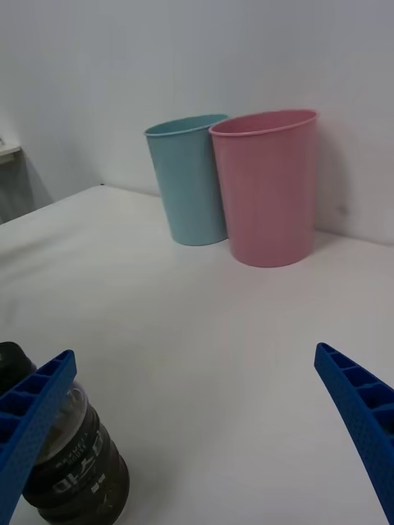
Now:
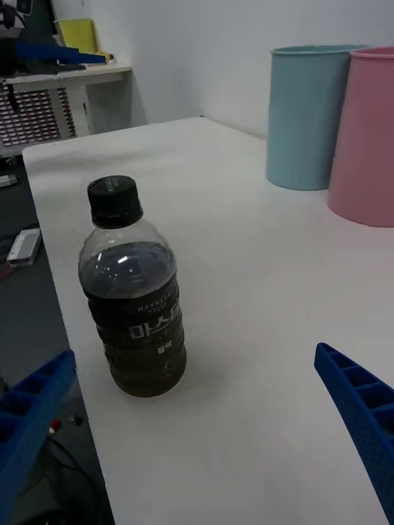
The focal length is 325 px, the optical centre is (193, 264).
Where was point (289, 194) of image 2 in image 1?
[196, 251]
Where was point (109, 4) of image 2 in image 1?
out of view
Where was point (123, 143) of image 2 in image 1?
[26, 231]
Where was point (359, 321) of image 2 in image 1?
[280, 372]
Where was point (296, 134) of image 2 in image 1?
[186, 199]
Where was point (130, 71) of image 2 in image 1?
[20, 151]
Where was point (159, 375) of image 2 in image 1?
[101, 510]
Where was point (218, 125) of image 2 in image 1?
[119, 191]
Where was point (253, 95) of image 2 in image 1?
[142, 161]
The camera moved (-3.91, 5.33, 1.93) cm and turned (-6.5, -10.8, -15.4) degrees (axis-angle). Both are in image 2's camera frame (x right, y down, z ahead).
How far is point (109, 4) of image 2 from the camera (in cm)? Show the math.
Same point in image 1: out of view, so can't triangulate
Depth ≈ 158.0 cm
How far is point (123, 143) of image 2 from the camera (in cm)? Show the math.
Same point in image 1: (26, 231)
Lens distortion: small
Without the rotation = (26, 231) rotated by (6.5, 10.8, 15.4) degrees = (112, 164)
Parallax in y = 164 − 143 = 21 px
Pixels from centre = 164 − 264 = -100 px
Depth = (focal length × move down − pixels from centre × move ahead) ÷ parallax = (325 × 5.33 − (-100) × 1.93) ÷ 21 = (1732.25 − (-193)) ÷ 21 = 1925.25 ÷ 21 = 91.7 cm
